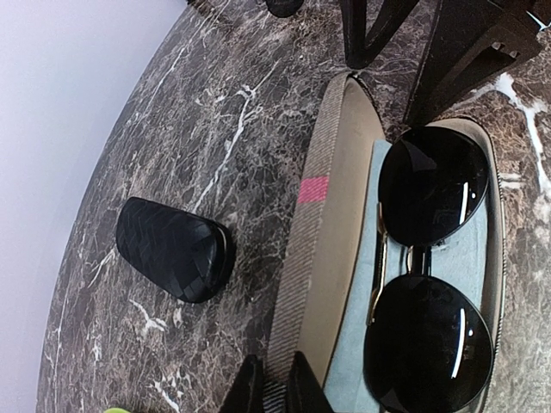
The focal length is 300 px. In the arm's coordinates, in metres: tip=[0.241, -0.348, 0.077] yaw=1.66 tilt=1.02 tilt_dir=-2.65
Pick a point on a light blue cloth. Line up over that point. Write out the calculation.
Light blue cloth: pixel (460, 258)
Spot straight below the gripper: (342, 356)
Gap right in the picture ≈ 0.068 m
Gap up in the picture ≈ 0.035 m
Picture right, in the arm's axes = (cos(yaw), sin(yaw)) = (cos(1.66), sin(1.66)) = (-0.089, 0.996)
Picture up, in the arm's axes = (-sin(yaw), cos(yaw)) = (-0.996, -0.089)
Move = gap right × picture right + gap up × picture up = 0.068 × (-0.089, 0.996) + 0.035 × (-0.996, -0.089) = (-0.041, 0.065) m
Target = tip + move = (0.241, -0.348) + (-0.041, 0.065) = (0.200, -0.283) m
Length of the move = √((-0.041)² + 0.065²) = 0.077 m
Lined up to begin with (within 0.02 m)? 0.077 ≥ 0.02, so no
